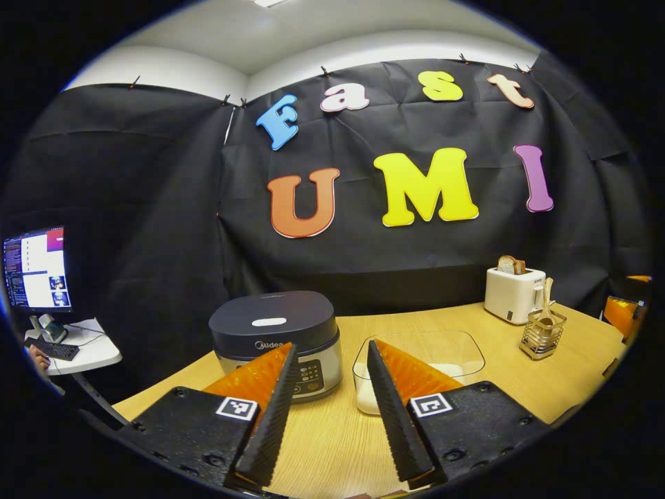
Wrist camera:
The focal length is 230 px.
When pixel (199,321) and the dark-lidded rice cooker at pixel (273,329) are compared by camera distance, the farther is pixel (199,321).
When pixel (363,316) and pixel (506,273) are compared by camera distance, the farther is pixel (363,316).
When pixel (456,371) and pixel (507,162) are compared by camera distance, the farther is pixel (507,162).
